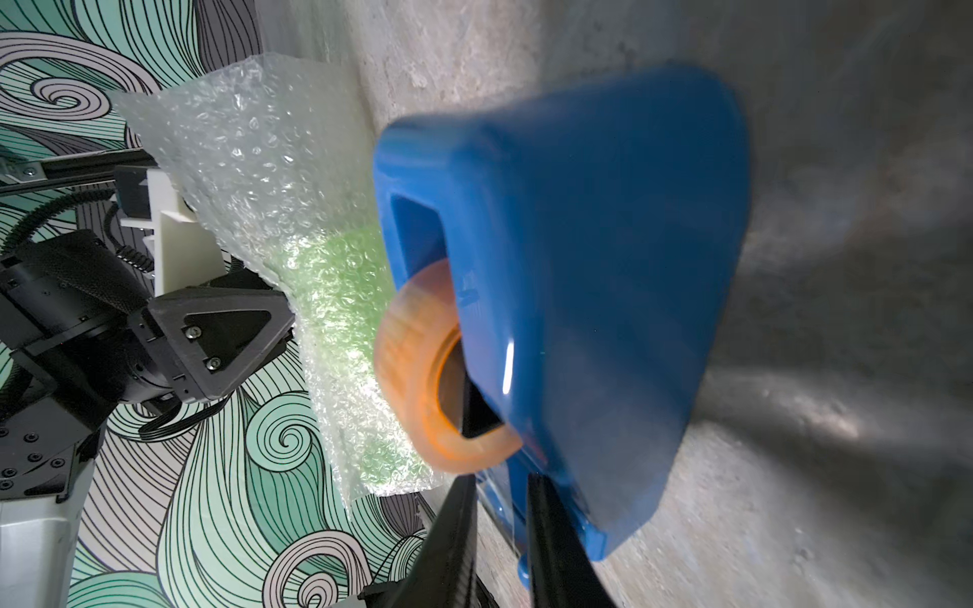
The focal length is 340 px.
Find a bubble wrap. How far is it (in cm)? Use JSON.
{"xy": [261, 138], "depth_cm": 15.7}
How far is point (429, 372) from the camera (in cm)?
6.5
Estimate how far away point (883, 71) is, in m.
0.043
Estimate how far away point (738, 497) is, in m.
0.080
